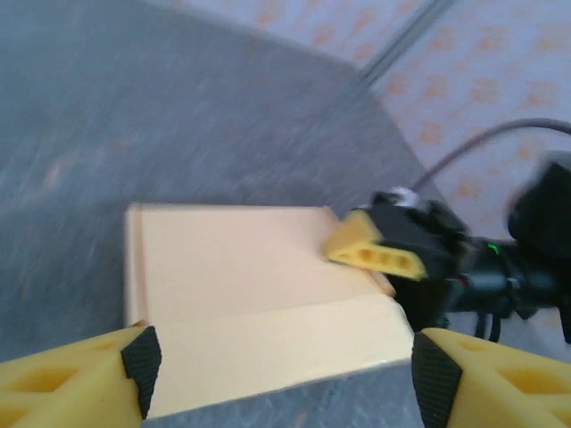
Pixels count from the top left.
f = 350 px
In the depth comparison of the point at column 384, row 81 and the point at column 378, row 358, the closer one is the point at column 378, row 358.
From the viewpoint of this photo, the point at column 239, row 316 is 184 millimeters away.
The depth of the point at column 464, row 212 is 696 millimeters.
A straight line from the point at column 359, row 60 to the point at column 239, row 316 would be 747 millimeters long.
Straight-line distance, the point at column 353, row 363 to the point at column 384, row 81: 767 millimeters.
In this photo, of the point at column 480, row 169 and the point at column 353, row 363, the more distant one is the point at column 480, row 169.
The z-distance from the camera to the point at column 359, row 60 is 783 millimeters.
